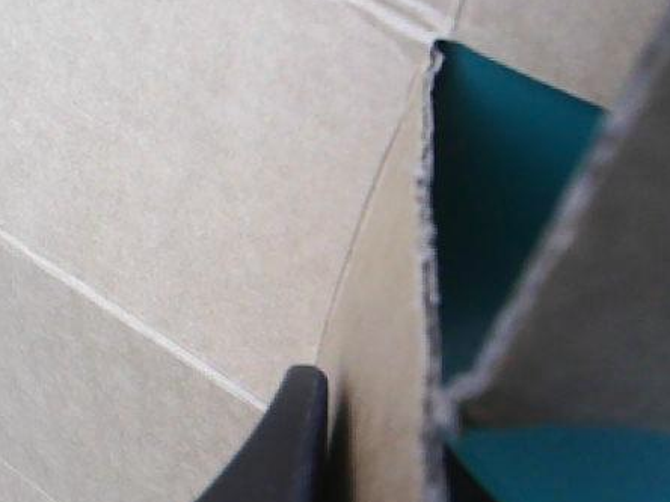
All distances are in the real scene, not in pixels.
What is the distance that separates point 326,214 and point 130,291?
0.08m

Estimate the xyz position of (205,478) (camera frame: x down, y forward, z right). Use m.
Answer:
(0.071, 0.238, -0.040)

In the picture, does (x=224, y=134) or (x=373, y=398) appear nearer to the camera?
(x=373, y=398)

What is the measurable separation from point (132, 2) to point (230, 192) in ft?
0.14

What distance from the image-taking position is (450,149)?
128 millimetres

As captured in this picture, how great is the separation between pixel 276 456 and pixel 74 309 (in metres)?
0.15

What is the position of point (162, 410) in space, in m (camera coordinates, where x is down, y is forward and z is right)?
(0.048, 0.227, -0.052)

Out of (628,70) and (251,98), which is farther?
(251,98)

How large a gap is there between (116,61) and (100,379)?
0.381 feet

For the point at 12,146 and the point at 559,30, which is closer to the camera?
the point at 559,30

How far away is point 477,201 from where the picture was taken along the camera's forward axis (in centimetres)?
13.0

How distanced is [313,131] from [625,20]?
6.0 centimetres

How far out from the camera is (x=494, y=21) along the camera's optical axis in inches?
4.40

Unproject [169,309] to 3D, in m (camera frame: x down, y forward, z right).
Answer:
(0.015, 0.197, -0.044)

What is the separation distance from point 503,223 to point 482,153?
0.01 meters

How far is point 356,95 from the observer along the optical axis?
132 millimetres

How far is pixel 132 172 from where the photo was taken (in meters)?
0.18

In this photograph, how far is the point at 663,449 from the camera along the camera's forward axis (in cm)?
13.9

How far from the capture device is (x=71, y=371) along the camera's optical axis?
24.7cm

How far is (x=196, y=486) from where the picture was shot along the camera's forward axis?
24.4cm

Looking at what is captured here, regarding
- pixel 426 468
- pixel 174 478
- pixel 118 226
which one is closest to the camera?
pixel 426 468

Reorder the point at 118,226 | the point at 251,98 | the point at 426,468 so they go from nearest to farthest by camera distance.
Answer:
the point at 426,468
the point at 251,98
the point at 118,226

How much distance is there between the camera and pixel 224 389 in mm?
202
